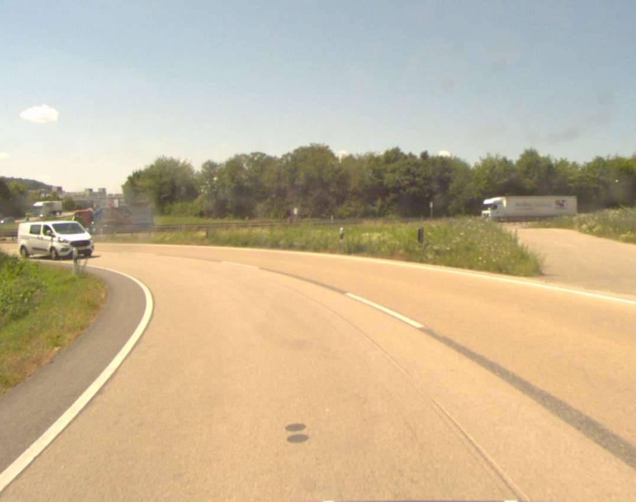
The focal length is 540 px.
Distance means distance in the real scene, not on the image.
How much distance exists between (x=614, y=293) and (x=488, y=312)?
332 cm

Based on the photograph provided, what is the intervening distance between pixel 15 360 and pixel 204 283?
8.25 m

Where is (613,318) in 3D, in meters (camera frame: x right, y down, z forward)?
(4.55, 1.04, 8.22)

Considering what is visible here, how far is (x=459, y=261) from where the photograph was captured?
1645 cm

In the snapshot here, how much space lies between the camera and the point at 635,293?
10534mm

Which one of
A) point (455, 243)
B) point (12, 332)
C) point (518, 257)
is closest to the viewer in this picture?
point (12, 332)

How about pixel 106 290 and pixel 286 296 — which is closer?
pixel 286 296

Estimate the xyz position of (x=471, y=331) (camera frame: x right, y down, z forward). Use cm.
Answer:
(226, 116, 788)

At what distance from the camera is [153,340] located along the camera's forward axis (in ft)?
28.1

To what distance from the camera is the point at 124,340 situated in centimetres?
871

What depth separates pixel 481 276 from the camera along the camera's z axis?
14.1 metres

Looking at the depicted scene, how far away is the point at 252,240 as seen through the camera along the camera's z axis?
3053cm

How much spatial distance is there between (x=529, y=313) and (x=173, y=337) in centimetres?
587

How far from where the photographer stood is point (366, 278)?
15226 millimetres

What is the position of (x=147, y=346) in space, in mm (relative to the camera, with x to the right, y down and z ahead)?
(-2495, 1398, 8063)

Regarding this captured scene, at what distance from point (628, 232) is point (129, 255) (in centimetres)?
2538

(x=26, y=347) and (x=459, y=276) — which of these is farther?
(x=459, y=276)

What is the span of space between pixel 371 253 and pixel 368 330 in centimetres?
1313

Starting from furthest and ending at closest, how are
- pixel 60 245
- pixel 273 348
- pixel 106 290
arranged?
pixel 60 245 → pixel 106 290 → pixel 273 348

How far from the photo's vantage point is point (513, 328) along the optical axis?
8.04 metres

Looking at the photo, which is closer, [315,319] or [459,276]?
[315,319]

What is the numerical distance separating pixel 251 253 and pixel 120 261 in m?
6.12

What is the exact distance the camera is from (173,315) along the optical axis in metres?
10.8
